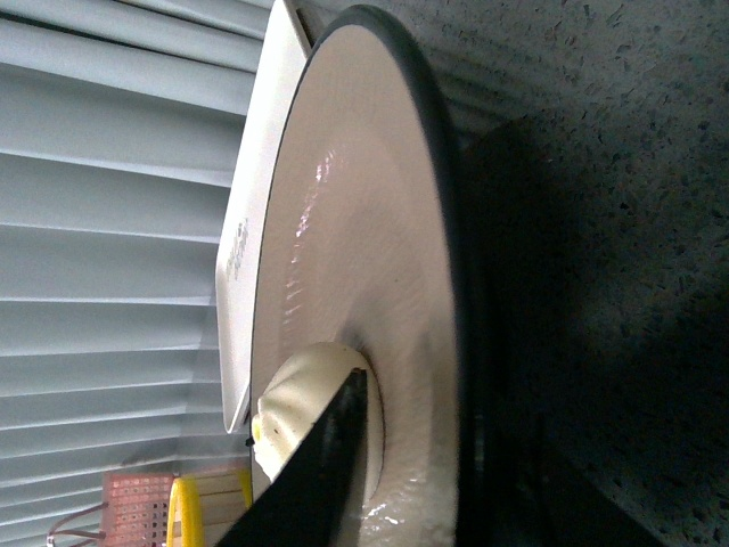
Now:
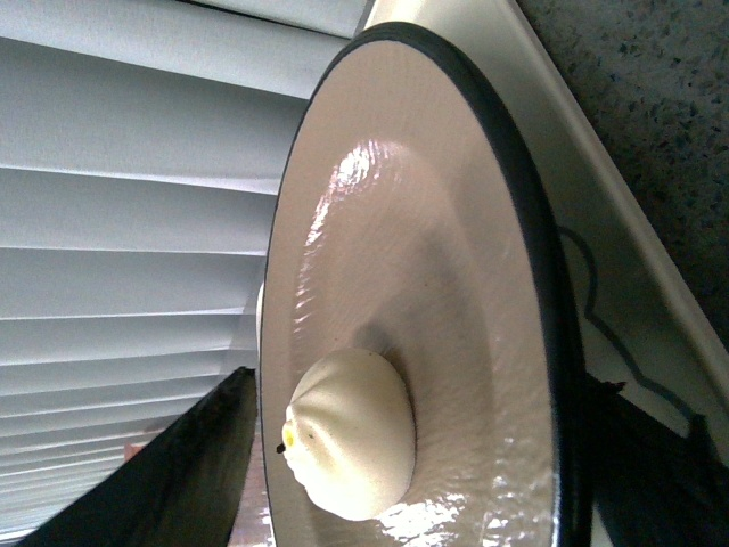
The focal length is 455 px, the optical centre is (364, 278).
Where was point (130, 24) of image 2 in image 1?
[139, 53]
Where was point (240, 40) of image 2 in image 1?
[198, 61]
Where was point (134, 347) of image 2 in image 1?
[120, 341]
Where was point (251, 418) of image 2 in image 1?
on the gripper
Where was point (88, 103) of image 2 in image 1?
[108, 107]
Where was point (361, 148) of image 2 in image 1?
moved
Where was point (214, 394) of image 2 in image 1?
on the gripper
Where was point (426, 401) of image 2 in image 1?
moved
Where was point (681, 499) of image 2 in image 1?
on the gripper
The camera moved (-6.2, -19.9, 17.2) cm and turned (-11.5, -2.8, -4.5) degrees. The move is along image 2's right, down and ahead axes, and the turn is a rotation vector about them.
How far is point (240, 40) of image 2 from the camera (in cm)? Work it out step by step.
Same point in image 1: (198, 61)
Lens distortion: small
Without the rotation = (198, 61) rotated by (11.5, 2.8, 4.5) degrees = (226, -73)
Shift in y = -73 − 40 = -113 px
Pixels from centre = -73 − 278 = -351 px
Depth = (focal length × move down − pixels from centre × move ahead) / shift = (455 × (-19.9) − (-351) × 17.2) / (-113) = (-9054.5 − (-6037.2)) / (-113) = -3017.3 / (-113) = 26.7 cm
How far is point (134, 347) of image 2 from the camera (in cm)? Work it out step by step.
Same point in image 1: (120, 341)
Lens distortion: small
Without the rotation = (120, 341) rotated by (11.5, 2.8, 4.5) degrees = (148, 231)
Shift in y = 231 − 347 = -116 px
Pixels from centre = 231 − 278 = -47 px
Depth = (focal length × move down − pixels from centre × move ahead) / shift = (455 × (-19.9) − (-47) × 17.2) / (-116) = (-9054.5 − (-808.4)) / (-116) = -8246.1 / (-116) = 71.1 cm
